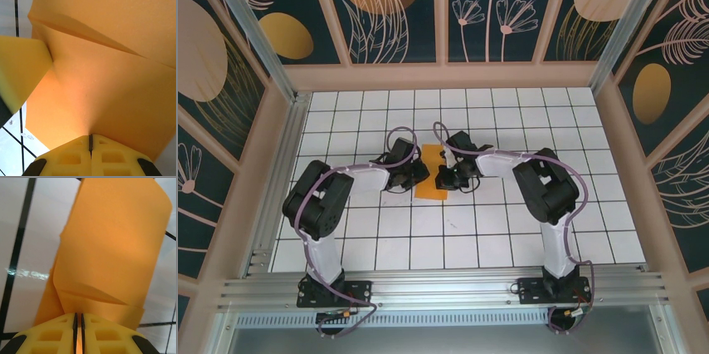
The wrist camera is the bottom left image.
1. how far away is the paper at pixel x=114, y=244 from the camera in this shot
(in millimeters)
about 115 millimeters
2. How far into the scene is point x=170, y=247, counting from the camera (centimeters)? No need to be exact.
about 17 centimeters
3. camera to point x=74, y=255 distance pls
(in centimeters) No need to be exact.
about 9 centimeters
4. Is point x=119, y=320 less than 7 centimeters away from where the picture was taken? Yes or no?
no
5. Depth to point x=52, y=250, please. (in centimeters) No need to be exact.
about 9 centimeters
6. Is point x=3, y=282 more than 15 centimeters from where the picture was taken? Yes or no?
no
